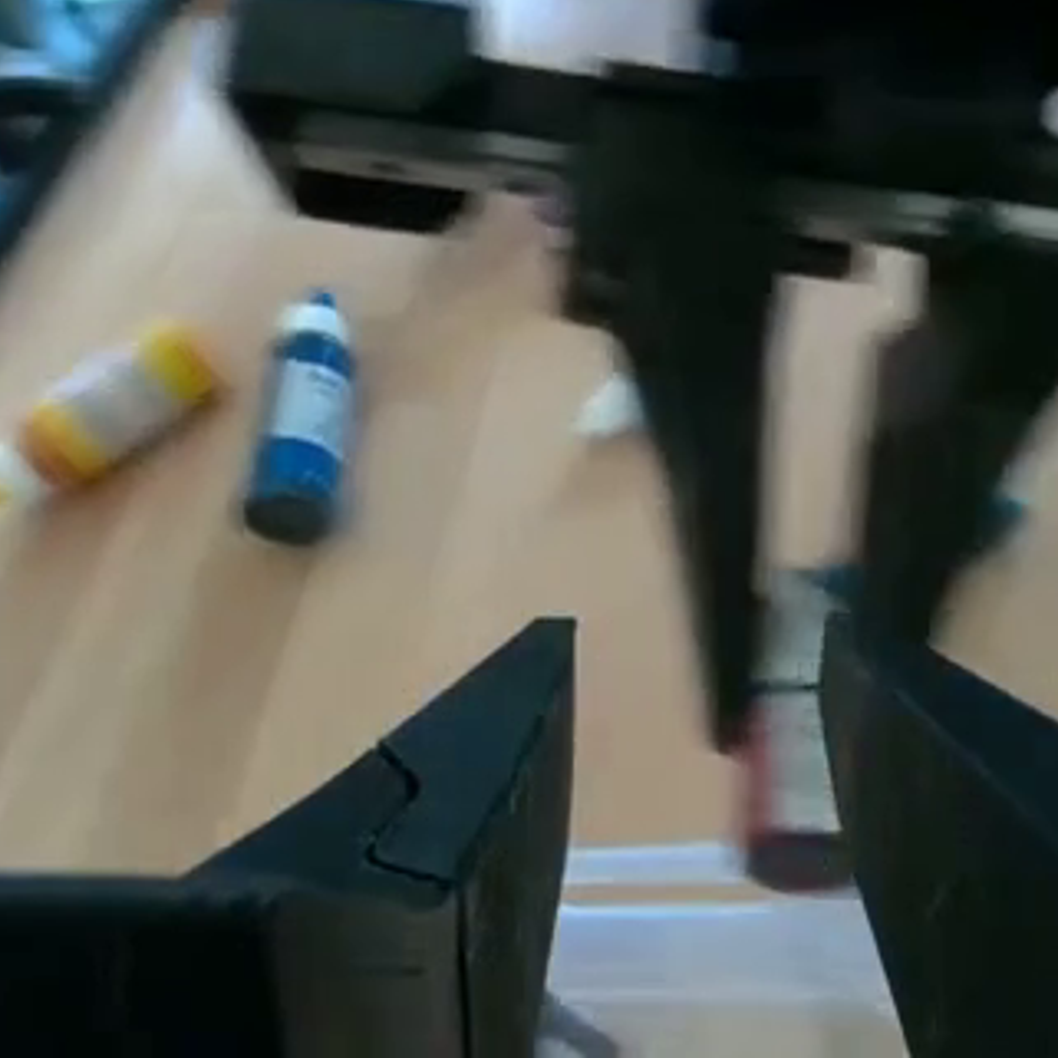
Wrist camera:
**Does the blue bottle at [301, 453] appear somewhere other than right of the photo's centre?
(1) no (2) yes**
2

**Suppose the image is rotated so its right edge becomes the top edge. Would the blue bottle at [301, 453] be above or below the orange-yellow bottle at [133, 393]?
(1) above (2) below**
1

